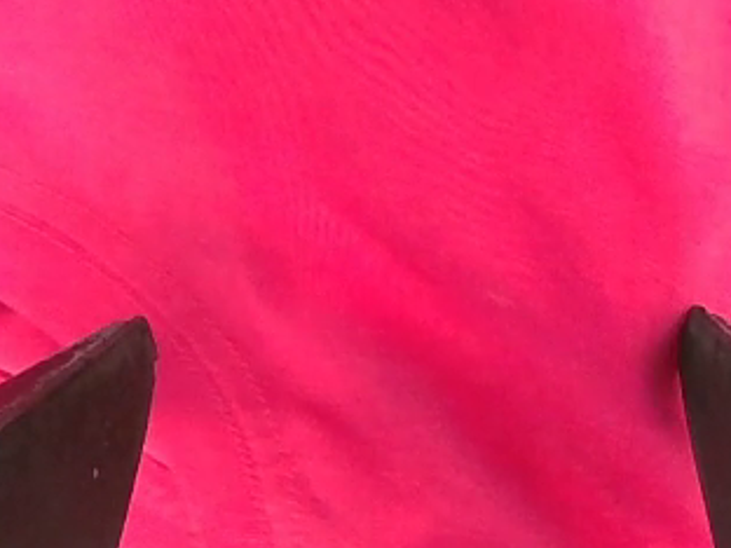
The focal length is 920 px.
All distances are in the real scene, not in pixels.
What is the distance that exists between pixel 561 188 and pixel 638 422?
0.044 metres

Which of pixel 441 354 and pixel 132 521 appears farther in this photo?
pixel 132 521

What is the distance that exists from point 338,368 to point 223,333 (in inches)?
0.90

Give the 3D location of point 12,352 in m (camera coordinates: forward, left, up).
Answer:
(0.187, 0.070, -0.015)

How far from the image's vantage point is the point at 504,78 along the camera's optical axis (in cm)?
14.8

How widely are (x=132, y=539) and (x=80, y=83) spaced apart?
9.8 cm

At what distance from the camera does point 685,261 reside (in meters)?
0.148

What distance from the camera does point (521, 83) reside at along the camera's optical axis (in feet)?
0.483

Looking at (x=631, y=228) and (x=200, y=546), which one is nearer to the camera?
(x=631, y=228)

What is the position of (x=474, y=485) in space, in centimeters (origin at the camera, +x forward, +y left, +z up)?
(17.3, -2.1, -3.9)

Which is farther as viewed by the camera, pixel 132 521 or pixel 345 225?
pixel 132 521

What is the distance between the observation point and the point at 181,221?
6.75 inches

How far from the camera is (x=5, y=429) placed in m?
0.100

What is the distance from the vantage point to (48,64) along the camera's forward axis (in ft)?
0.546

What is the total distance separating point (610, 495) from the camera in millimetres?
167

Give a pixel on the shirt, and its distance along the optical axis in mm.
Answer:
(434, 10), 146 mm

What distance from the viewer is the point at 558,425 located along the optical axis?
6.47 inches

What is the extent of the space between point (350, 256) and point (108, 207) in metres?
0.047
